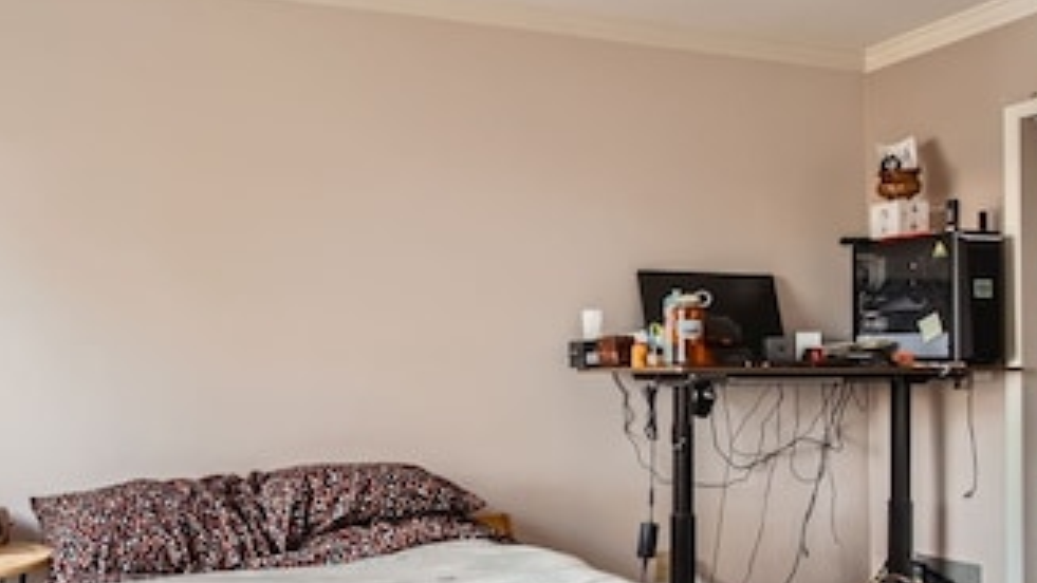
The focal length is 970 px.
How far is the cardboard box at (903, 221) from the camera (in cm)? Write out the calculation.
Edges: (867, 221), (930, 214)
Actual span ≈ 24.0 cm
Span in pixels = √((930 - 867)² + (221 - 214)²) = 63 px
Distance from the camera = focal length · actual span / span in pixels = 970 · 24.0 / 63 = 369.5 cm
